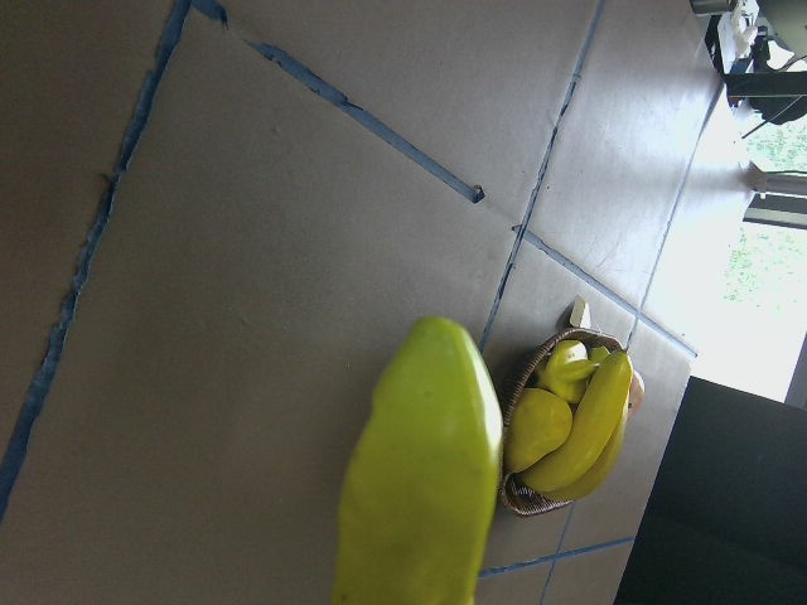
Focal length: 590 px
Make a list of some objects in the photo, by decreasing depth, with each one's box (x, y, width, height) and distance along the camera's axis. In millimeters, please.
1. brown wicker basket: [499, 328, 125, 189], 682 mm
2. yellow banana: [541, 406, 87, 94], 645 mm
3. yellow banana: [520, 350, 113, 144], 620 mm

